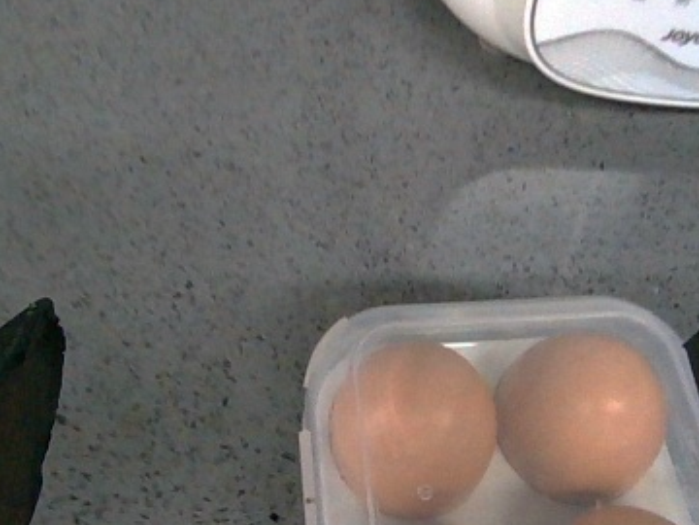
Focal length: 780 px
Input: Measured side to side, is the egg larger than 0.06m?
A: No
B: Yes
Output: A
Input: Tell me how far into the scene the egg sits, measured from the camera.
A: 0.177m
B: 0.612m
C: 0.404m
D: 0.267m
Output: A
